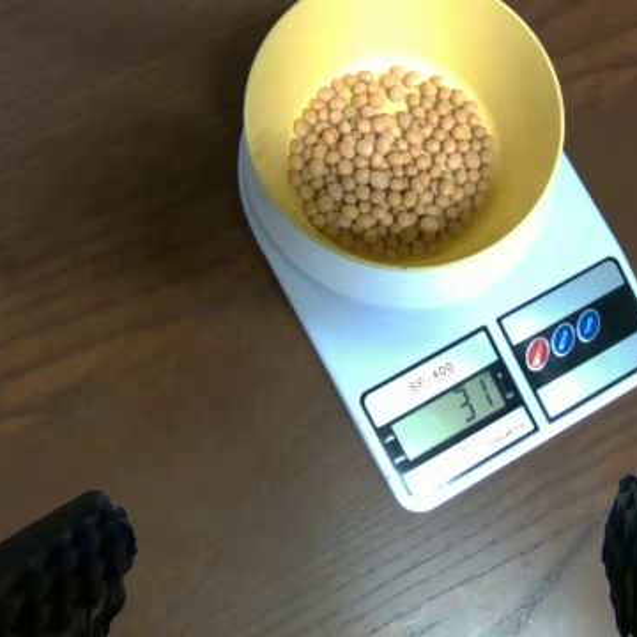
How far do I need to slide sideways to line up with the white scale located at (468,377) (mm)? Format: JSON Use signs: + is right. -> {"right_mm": 46}
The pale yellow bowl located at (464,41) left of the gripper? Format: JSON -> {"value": false}
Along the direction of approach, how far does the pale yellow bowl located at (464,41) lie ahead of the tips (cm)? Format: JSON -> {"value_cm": 19}
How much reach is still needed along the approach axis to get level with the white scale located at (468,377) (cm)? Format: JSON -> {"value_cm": 15}
